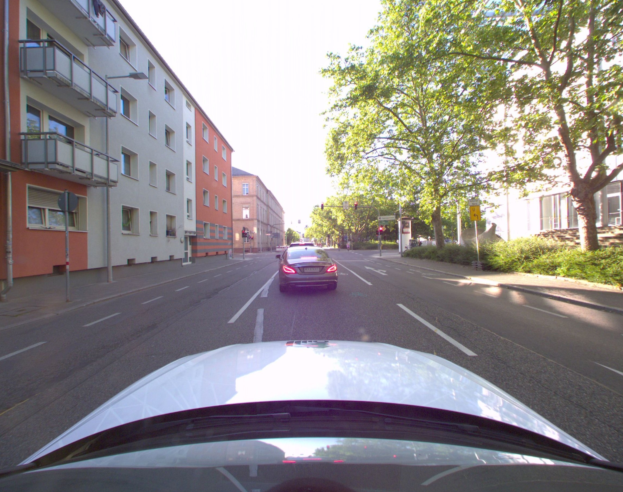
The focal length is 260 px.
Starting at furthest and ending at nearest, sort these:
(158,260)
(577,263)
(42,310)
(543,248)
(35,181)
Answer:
(158,260) → (543,248) → (577,263) → (35,181) → (42,310)

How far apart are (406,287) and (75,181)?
12251 mm

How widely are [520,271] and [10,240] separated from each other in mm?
17633

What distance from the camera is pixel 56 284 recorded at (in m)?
8.80

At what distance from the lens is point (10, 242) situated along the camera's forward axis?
23.4 feet

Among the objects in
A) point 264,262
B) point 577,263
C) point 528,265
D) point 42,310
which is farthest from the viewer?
point 264,262

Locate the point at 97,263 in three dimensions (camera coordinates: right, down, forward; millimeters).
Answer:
(-8711, 683, 10376)

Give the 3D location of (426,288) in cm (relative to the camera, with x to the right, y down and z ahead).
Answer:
(374, 136, 868)

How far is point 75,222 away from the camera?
9779 mm

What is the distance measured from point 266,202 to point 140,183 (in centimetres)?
4511

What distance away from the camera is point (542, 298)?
24.2ft

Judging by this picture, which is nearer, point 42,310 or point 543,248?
point 42,310

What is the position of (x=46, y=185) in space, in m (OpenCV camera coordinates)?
(-8.71, -1.95, 8.27)

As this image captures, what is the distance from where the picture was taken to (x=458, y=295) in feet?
25.0

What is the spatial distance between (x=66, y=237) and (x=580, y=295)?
16.0 metres

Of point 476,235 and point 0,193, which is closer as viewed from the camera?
point 0,193

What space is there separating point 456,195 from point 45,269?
23897 mm

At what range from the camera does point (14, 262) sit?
23.7 feet

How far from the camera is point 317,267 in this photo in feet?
25.4

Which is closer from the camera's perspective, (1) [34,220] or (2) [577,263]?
(1) [34,220]

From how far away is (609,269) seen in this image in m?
7.95

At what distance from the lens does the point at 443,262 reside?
1745 cm

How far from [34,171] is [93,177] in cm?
144
